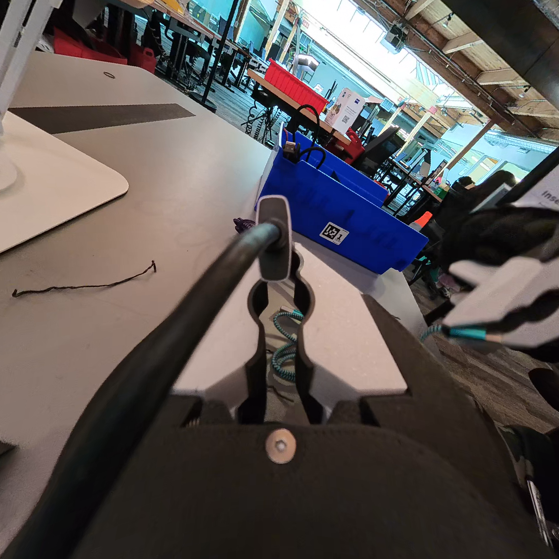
Measured from the camera, is the spot at [263, 407] farther than the spot at [545, 7]? (yes/no)
no
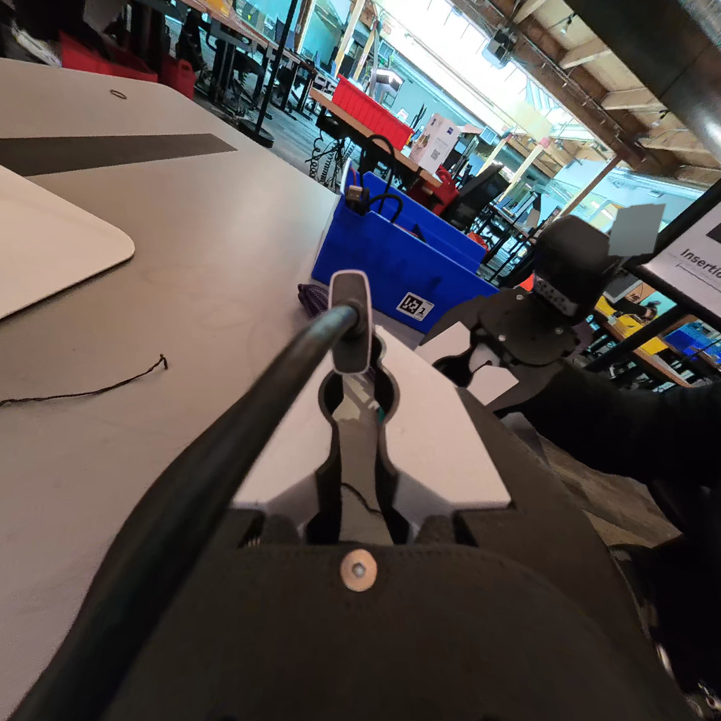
Measured from the camera, is the spot at [28, 498] farther than the spot at [227, 362]? (yes/no)
no
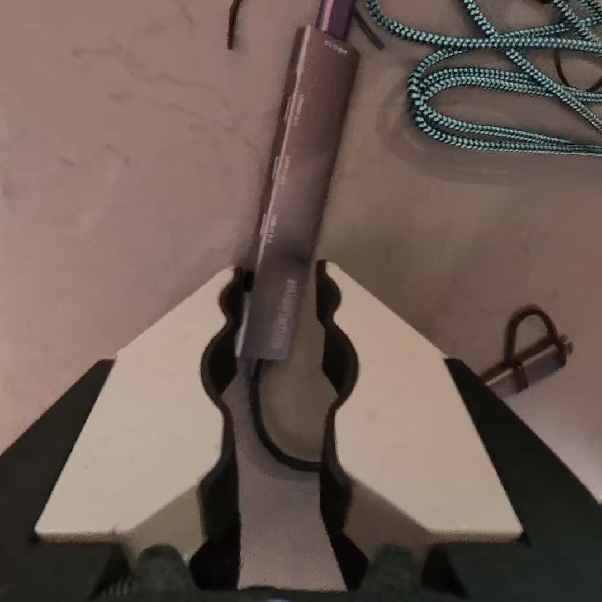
Measured from the camera, is the spot at [434, 432] farther than the spot at [295, 543]? (yes/no)
no
